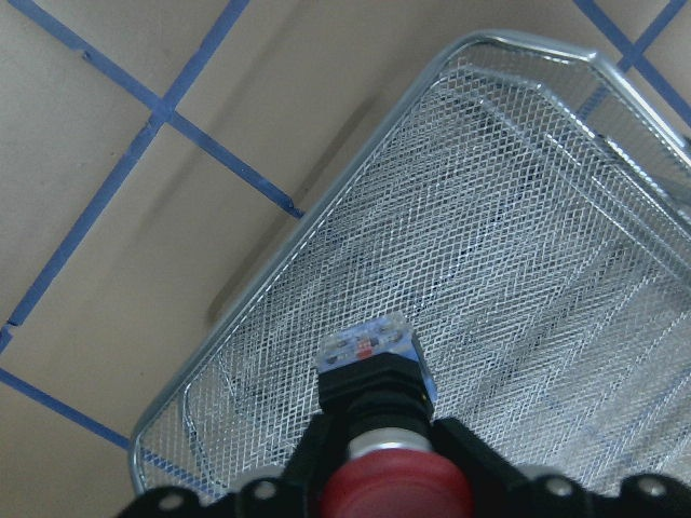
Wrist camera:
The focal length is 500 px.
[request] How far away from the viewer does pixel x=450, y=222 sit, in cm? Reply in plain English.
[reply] Pixel x=450, y=222 has a depth from the camera of 35.9 cm.
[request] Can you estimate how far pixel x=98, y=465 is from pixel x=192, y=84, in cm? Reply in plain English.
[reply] The actual distance between pixel x=192, y=84 and pixel x=98, y=465 is close to 31.3 cm.
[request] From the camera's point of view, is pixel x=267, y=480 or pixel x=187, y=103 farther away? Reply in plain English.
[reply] Comparing how far pixel x=187, y=103 and pixel x=267, y=480 are from the camera, the farther is pixel x=187, y=103.
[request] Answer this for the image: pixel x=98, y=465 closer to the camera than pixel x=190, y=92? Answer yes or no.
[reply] no
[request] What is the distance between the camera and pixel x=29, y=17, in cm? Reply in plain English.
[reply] Along the camera's viewing axis, pixel x=29, y=17 is 31.4 cm out.
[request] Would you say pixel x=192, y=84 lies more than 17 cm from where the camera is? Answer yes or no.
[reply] yes
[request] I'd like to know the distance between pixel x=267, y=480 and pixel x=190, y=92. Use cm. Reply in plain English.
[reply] Pixel x=267, y=480 and pixel x=190, y=92 are 29.0 cm apart.
